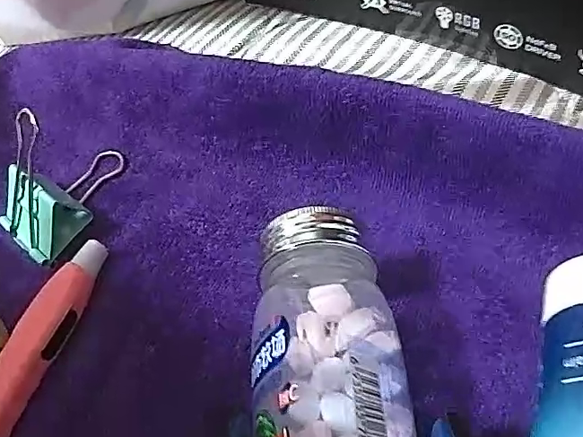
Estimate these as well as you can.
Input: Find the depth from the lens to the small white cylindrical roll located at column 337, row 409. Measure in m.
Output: 0.111 metres
